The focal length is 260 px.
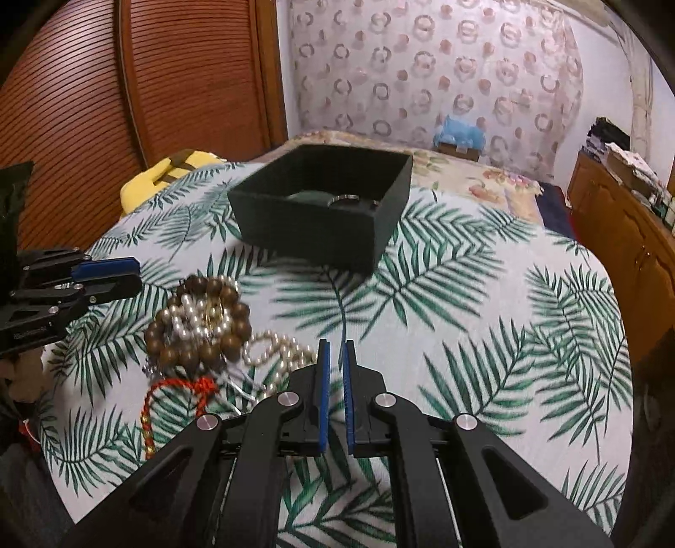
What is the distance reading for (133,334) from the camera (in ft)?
0.551

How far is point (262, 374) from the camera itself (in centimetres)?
14.7

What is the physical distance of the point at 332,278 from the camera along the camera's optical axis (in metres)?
0.197

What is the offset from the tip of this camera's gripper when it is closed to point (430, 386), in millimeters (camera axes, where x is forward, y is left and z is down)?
(6, -53, 22)

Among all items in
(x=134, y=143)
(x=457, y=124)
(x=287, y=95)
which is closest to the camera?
(x=134, y=143)

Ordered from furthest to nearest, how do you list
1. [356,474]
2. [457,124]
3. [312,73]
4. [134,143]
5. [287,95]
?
[287,95] → [312,73] → [457,124] → [134,143] → [356,474]

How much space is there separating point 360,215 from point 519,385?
15.0 cm

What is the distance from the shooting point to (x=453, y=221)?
23.9 cm

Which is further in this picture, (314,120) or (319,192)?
(314,120)

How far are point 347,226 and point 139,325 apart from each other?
19.1 cm

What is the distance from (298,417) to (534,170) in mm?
2201

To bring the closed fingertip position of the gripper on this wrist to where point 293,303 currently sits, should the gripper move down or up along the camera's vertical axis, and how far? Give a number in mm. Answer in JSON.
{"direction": "up", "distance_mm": 23}

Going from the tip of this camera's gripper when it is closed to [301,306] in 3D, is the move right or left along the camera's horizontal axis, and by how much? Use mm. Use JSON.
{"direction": "left", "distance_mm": 25}

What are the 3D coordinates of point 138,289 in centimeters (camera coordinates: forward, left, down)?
(14.3, 13.8, 0.3)

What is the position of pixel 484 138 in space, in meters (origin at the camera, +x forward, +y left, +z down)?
(1.473, -1.100, -1.080)

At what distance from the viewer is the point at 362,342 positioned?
159mm

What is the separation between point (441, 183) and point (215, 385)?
1.058 meters

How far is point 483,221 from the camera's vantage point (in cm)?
23.6

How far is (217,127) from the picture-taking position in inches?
36.00

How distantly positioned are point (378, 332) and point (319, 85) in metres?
2.290

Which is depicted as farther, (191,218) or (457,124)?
(457,124)

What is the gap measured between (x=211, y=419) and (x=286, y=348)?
9.1 centimetres

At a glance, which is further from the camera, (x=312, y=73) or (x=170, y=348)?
(x=312, y=73)

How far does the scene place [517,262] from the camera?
0.197 meters

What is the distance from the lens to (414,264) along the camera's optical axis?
0.666ft

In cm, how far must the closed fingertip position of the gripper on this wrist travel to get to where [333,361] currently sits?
2.4

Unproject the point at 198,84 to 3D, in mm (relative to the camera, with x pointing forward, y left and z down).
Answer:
(710, 559, -819)
